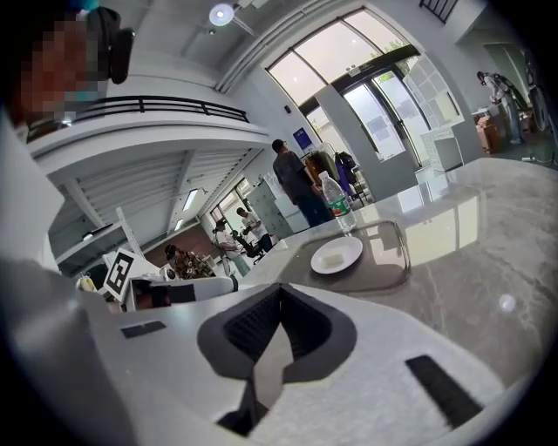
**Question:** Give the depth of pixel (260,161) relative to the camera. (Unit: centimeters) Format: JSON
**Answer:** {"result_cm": 352.6}

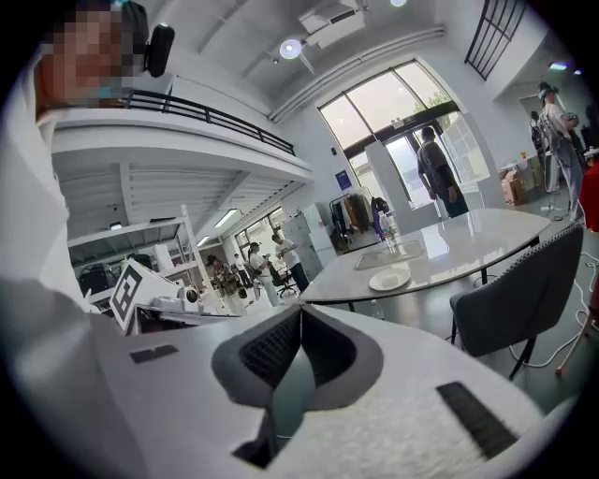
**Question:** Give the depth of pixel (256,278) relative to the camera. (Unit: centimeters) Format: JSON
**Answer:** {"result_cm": 275.5}

